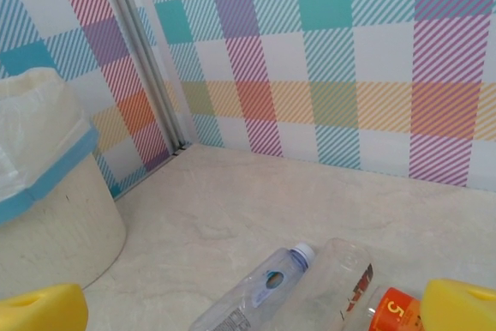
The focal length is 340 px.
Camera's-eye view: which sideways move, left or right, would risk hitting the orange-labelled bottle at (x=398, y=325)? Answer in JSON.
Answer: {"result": "right"}
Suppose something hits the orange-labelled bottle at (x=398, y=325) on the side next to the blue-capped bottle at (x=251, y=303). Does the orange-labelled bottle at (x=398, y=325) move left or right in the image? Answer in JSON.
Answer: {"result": "right"}
